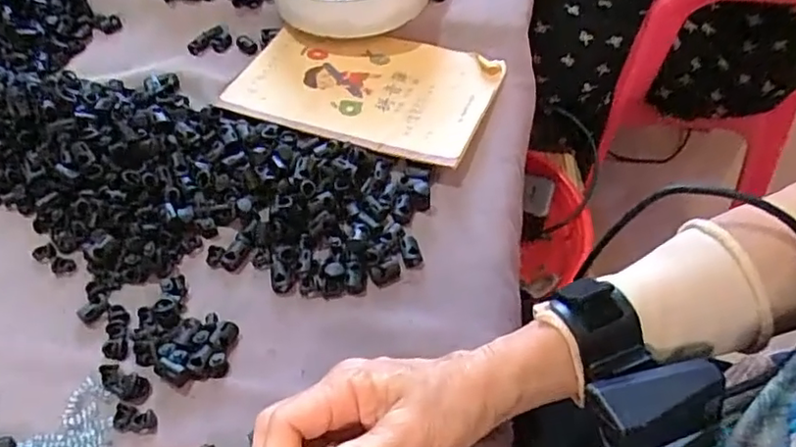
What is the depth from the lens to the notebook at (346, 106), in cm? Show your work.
Opposite edges: (251, 61), (483, 119)
Physical size across the view ≈ 20.3 cm
Size in pixels = √((483 − 251)² + (119 − 61)²) = 239 px
Focal length ≈ 610 px
Depth = focal length × physical size / size in pixels = 610 × 20.3 / 239 = 51.8 cm
